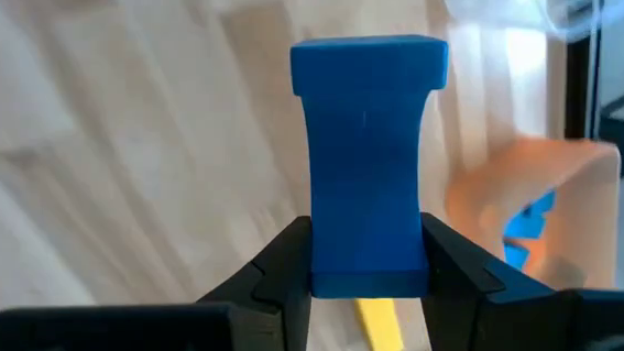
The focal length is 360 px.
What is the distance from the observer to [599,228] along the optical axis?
358mm

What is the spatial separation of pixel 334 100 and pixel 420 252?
42 mm

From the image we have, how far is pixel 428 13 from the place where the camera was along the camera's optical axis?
24.4 centimetres

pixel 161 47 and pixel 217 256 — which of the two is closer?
pixel 161 47

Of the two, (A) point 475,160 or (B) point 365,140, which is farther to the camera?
(A) point 475,160

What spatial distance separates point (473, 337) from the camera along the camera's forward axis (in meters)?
0.063

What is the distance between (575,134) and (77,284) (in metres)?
0.439

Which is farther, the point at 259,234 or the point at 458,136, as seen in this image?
the point at 458,136

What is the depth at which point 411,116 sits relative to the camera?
0.267ft

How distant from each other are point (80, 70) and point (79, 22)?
0.075ft

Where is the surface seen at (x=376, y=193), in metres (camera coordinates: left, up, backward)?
(-0.016, -0.004, -0.089)

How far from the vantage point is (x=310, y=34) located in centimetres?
21.8

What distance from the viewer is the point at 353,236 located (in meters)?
0.088

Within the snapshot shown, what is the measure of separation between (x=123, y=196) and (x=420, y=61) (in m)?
0.190

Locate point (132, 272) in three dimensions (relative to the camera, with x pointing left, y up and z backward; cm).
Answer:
(11.0, -6.0, -22.5)

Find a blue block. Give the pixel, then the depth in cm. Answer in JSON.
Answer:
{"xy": [368, 163], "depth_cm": 8.8}

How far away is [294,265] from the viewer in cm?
7.7

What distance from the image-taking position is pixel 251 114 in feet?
0.723
